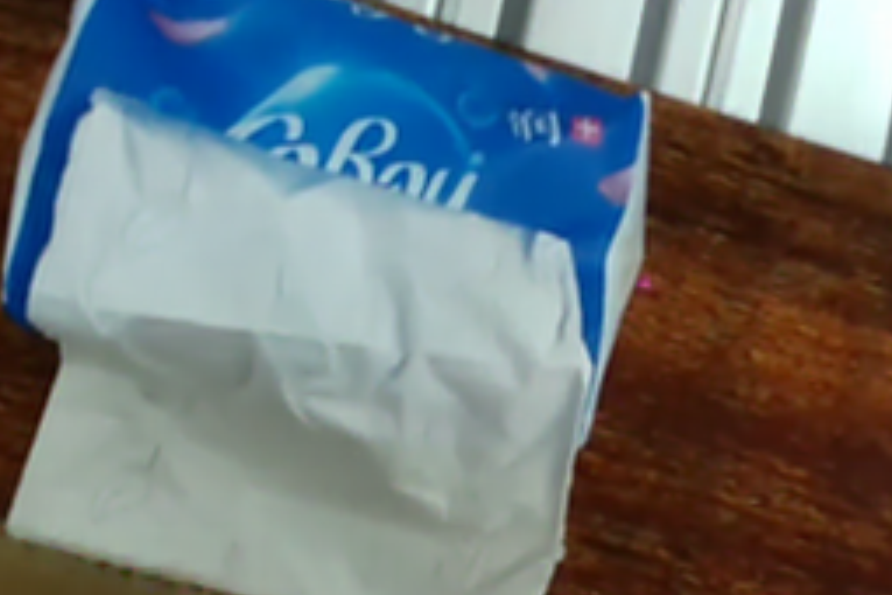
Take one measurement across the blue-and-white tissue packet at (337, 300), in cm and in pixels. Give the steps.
Physical size ~ 14.0 cm
Opposite edges: (14, 212), (601, 372)
Size in the image = sqrt((601 - 14)**2 + (372 - 212)**2) = 608 px
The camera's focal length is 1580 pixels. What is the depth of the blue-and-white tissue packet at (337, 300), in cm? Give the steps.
Distance = focal length * physical size / size in the image = 1580 * 14.0 / 608 = 36.4 cm
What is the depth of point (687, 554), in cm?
44.1
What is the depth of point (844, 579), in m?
0.452
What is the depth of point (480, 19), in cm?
43.5
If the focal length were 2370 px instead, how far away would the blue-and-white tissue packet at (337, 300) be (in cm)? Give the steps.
Distance = focal length * physical size / size in the image = 2370 * 14.0 / 608 = 54.6 cm
